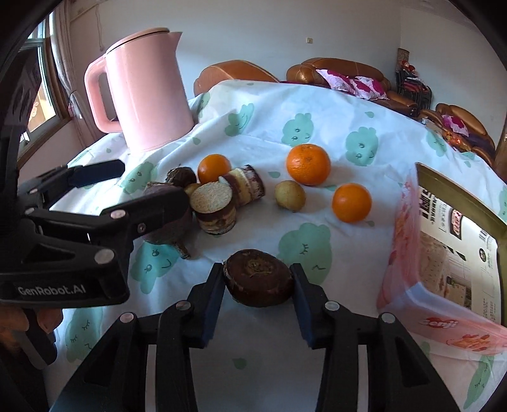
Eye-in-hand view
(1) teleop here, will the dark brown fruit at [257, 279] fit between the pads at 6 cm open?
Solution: yep
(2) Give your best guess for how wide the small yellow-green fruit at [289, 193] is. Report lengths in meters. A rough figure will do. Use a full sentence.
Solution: A grasp on the small yellow-green fruit at [289, 193] requires a jaw opening of about 0.03 m.
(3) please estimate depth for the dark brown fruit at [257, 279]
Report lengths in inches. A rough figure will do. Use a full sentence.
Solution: The dark brown fruit at [257, 279] sits 4 in from the camera.
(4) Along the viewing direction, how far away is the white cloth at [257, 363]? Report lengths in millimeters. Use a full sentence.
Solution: The white cloth at [257, 363] is at a depth of 92 mm.
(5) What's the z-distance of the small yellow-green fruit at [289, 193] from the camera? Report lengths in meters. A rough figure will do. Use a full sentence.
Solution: The camera is separated from the small yellow-green fruit at [289, 193] by 0.16 m.
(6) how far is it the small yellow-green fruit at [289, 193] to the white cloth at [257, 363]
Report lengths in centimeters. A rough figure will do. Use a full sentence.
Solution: From the small yellow-green fruit at [289, 193] to the white cloth at [257, 363] it is 13 cm.
